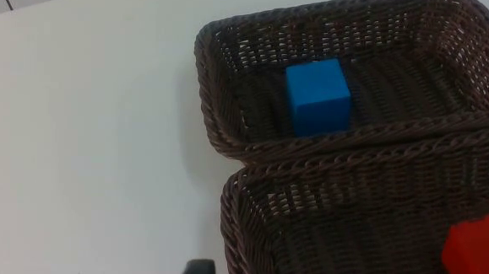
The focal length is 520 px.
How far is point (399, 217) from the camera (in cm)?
43.8
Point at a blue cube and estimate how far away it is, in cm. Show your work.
Pixel: (319, 94)
Opposite edges: (290, 102), (350, 92)
Apparent size = sqrt((350 - 290)^2 + (102 - 92)^2) = 61 px
True size: about 5.3 cm
Depth = focal length * true size / apparent size = 520 * 5.3 / 61 = 45.2 cm
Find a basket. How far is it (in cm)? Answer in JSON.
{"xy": [415, 50], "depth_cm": 56.6}
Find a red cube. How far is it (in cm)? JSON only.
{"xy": [469, 255], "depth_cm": 36.2}
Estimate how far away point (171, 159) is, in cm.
50.8
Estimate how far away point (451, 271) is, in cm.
38.9
